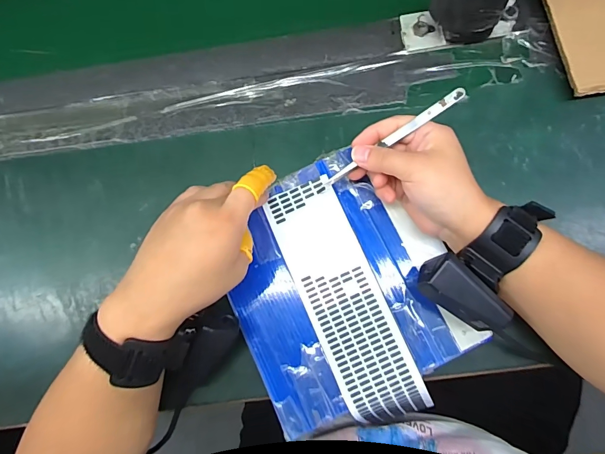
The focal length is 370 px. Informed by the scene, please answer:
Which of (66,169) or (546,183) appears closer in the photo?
(546,183)

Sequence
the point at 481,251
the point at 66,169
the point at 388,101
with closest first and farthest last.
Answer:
the point at 481,251, the point at 388,101, the point at 66,169

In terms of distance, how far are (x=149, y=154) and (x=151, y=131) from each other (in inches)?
0.97

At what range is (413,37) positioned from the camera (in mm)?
356

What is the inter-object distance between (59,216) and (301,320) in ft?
0.861

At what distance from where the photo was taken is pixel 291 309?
1.072 ft

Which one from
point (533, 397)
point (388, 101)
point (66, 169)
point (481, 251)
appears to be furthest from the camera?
point (533, 397)

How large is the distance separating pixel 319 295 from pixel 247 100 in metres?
0.204

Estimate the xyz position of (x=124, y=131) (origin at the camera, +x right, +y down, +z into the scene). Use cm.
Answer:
(-17.7, -9.6, 39.2)

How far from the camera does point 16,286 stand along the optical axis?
0.386 m

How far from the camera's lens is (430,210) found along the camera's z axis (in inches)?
10.62

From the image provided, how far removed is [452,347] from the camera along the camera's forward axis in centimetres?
30.2

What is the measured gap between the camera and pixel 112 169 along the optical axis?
0.389 meters

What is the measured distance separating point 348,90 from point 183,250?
0.219 metres

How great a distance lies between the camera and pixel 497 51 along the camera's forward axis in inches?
13.46

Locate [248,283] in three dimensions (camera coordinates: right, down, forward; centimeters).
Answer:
(-4.7, 5.1, 33.6)

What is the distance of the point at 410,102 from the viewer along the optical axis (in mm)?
349

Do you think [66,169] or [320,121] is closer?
[320,121]

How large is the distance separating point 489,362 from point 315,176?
0.222 m

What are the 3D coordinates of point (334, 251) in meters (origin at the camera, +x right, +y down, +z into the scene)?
(0.029, 0.021, 0.328)

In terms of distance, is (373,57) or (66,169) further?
(66,169)

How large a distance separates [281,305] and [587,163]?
0.303 metres

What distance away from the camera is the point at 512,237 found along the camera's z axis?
252 millimetres
